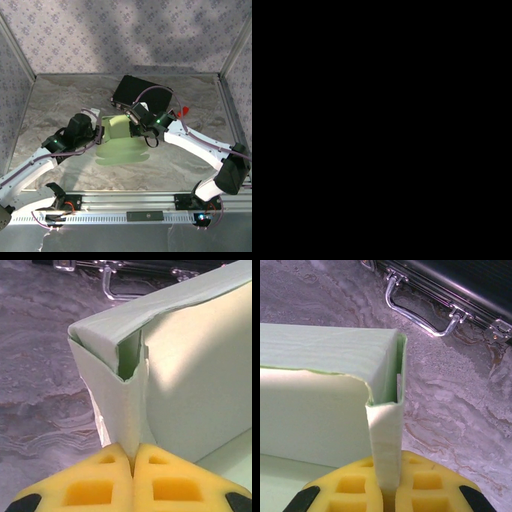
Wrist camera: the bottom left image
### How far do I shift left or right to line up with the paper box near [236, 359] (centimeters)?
5.4 centimeters to the right

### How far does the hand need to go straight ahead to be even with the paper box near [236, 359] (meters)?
Around 0.067 meters

